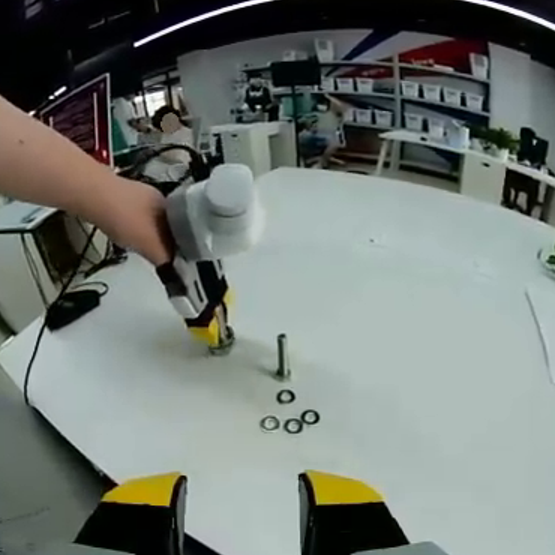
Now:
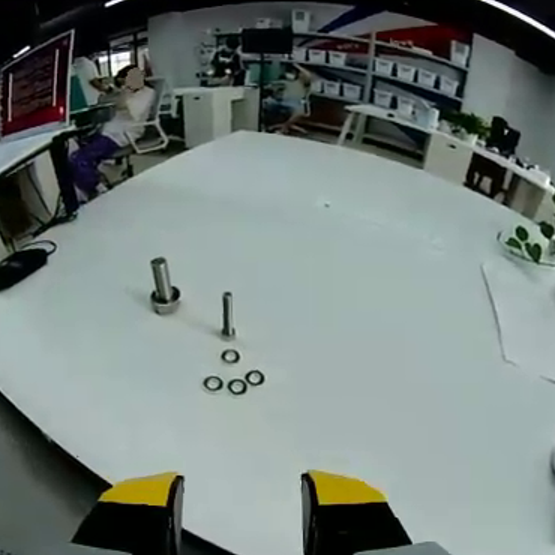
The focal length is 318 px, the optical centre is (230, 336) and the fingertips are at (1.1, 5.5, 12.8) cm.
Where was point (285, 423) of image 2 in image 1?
[340, 461]
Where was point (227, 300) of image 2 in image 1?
[281, 342]
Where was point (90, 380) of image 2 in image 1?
[147, 420]
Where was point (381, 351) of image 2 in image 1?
[432, 385]
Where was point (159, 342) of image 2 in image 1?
[215, 384]
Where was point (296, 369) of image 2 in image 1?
[349, 405]
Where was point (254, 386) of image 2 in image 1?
[309, 425]
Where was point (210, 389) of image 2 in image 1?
[267, 429]
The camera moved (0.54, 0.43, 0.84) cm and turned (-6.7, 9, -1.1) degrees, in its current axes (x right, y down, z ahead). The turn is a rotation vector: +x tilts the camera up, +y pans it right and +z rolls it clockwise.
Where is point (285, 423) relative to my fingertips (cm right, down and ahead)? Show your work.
Match in image 1: (340, 461)
Lens distortion: too large to triangulate
Depth ≈ 27.8 cm
Right of the camera ≈ 5.0 cm
Down from the camera ≈ 7.9 cm
Offset = (right, down, depth) − fingertips = (5.0, 7.9, 27.8) − (1.1, 5.5, 12.8) = (3.9, 2.4, 15.0) cm
If I closed now, would that point be between the fingertips? no
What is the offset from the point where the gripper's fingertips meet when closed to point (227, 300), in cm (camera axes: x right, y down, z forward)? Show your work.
Match in image 1: (281, 342)
Lens distortion: small
Without the rotation = (281, 342) rotated by (6.7, -9, 1.1) degrees = (231, 305)
Parallax in y = 305 − 300 = 5 px, too small to triangulate
Depth ≈ 30.9 cm
Right of the camera = (x − centre x) × depth / focal length = (227 − 230) × 30.9 / 318 = -0.3 cm
Down from the camera = (y − centre y) × depth / focal length = (300 − 336) × 30.9 / 318 = -3.5 cm
Offset = (right, down, depth) − fingertips = (-0.3, -3.5, 30.9) − (1.1, 5.5, 12.8) = (-1.4, -9.0, 18.1) cm
If I closed now, would that point be between the fingertips? no
